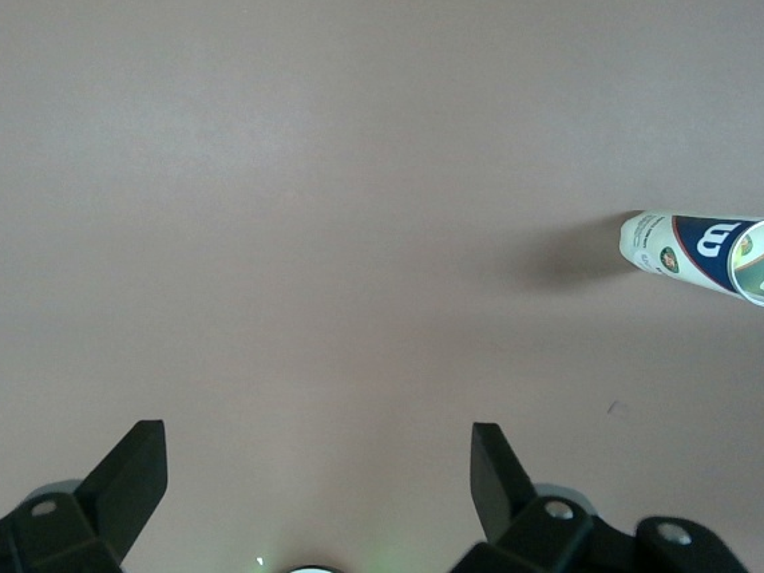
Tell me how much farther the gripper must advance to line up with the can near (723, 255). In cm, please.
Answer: 28.8
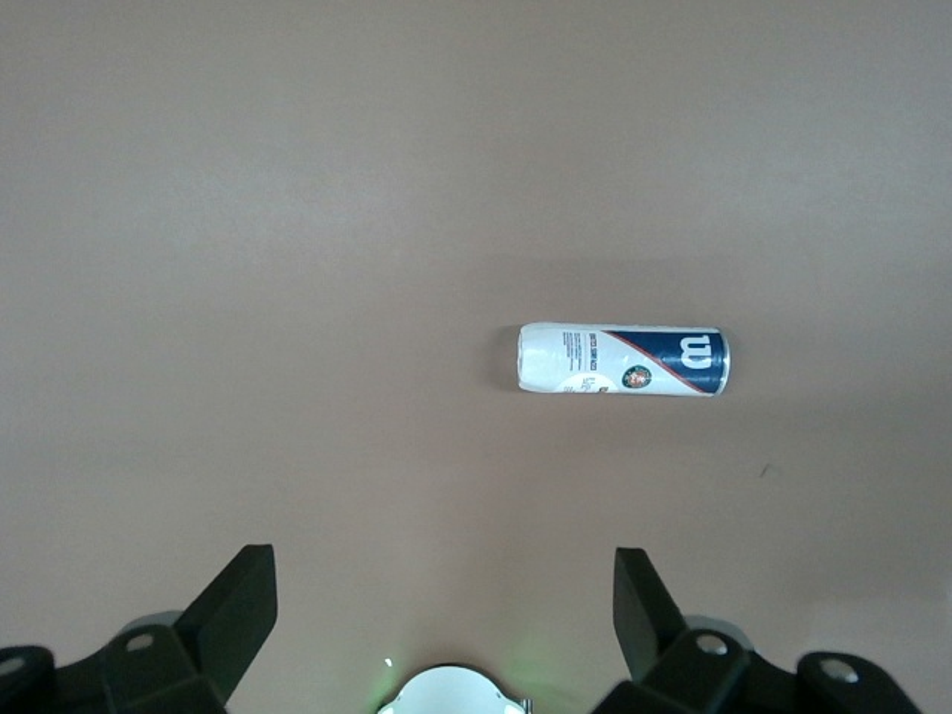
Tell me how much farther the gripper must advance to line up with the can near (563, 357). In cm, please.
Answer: 42.2
